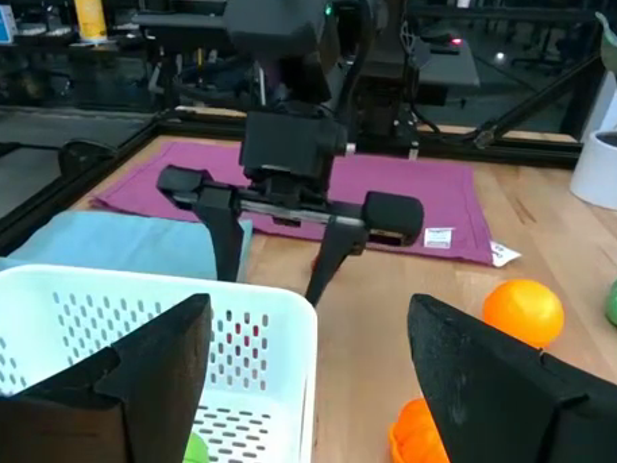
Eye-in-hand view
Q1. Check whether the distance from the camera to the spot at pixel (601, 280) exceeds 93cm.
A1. no

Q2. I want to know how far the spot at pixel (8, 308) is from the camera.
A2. 24.7cm

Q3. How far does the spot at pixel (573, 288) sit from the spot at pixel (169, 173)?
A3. 37.6cm

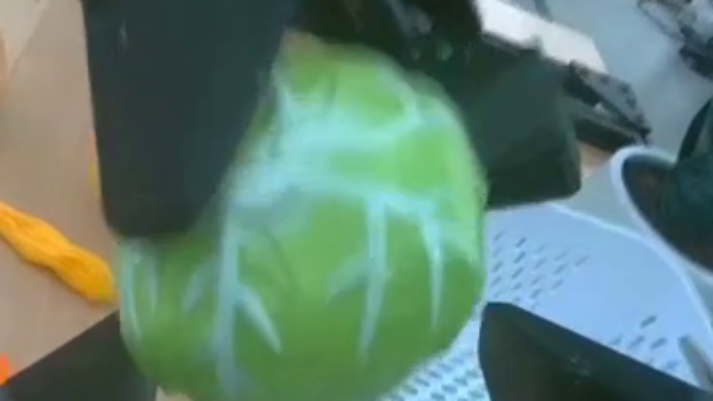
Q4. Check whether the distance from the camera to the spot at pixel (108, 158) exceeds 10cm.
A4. no

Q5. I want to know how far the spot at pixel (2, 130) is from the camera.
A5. 28.7cm

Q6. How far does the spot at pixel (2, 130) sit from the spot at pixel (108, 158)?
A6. 26.0cm

